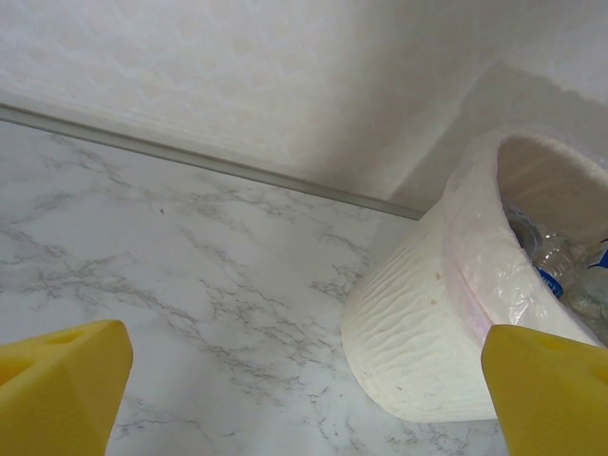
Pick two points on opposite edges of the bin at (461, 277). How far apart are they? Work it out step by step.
True size ≈ 37.9 cm
Opposite edges: (396, 415), (603, 161)
Size in the image = √((603 − 396)² + (415 − 161)²) = 328 px
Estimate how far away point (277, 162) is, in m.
0.618
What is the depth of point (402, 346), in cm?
38.9
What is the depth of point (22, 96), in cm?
49.7
